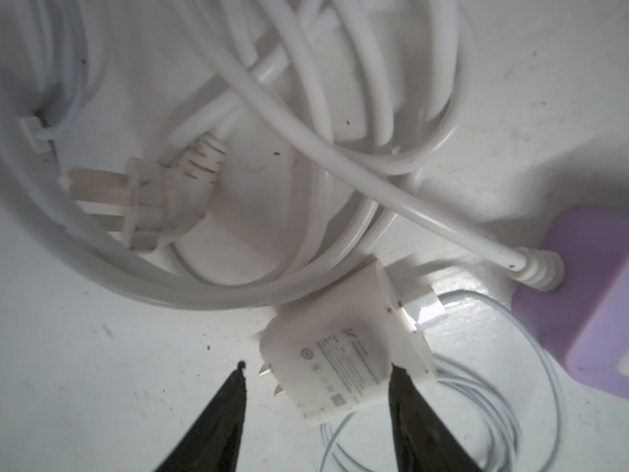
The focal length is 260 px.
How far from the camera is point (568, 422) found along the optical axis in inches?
4.79

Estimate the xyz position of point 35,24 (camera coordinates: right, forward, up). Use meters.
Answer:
(-0.123, 0.114, 0.087)

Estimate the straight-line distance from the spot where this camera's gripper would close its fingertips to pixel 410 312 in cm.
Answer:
4.4

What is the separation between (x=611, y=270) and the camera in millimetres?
74

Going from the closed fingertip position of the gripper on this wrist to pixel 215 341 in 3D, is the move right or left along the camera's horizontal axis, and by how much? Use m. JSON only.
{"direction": "left", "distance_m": 0.054}

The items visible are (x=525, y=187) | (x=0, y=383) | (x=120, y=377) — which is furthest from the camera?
(x=0, y=383)

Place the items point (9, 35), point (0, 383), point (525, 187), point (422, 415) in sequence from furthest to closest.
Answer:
point (0, 383) → point (9, 35) → point (525, 187) → point (422, 415)

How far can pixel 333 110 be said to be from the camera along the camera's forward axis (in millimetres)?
101

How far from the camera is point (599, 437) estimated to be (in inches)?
4.76

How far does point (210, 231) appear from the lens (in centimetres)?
12.8

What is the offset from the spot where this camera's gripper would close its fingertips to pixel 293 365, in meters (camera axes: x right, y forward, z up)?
(-0.008, 0.016, -0.001)

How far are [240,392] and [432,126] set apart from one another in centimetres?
10.5

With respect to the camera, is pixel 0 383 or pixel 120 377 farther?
pixel 0 383

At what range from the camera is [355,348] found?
0.334 feet

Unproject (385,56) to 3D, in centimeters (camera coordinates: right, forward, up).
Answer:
(2.5, 9.3, 5.9)

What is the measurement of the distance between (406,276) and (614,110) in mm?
85

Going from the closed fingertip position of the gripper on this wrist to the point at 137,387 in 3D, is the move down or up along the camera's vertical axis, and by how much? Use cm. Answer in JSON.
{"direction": "down", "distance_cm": 4.1}

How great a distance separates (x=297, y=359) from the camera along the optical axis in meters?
0.110

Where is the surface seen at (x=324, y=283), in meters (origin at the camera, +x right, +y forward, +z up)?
(0.005, 0.116, -0.019)

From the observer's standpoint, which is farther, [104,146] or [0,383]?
[0,383]

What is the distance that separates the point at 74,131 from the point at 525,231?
203 millimetres

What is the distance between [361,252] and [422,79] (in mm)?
65

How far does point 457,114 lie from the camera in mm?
82

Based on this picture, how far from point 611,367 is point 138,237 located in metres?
0.157

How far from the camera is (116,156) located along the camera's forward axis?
12.5 cm

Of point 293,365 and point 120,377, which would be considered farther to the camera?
point 120,377

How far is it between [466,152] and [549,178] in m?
0.030
